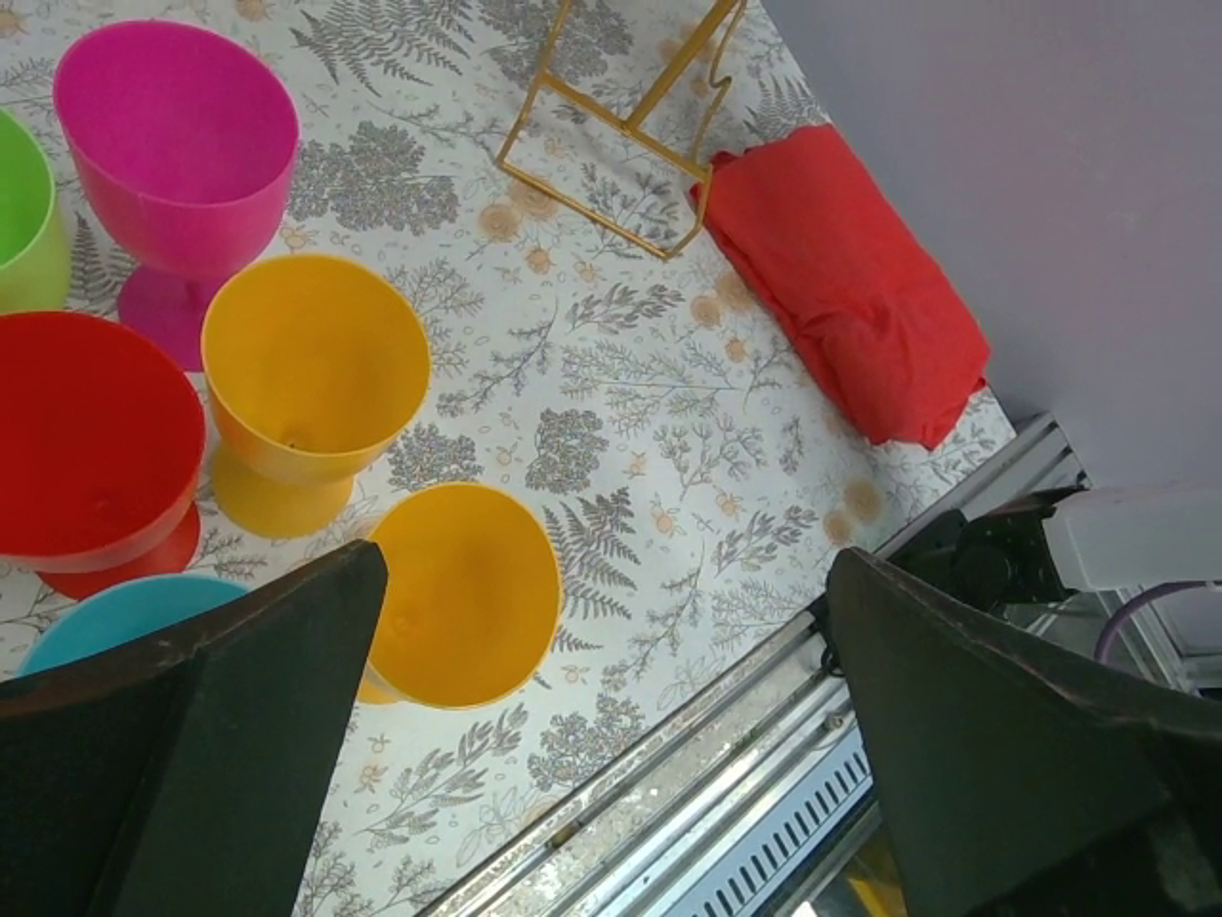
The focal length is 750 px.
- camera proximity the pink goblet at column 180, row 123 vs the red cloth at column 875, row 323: the pink goblet
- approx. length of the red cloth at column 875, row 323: 12 in
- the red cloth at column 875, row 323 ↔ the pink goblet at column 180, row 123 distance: 21 in
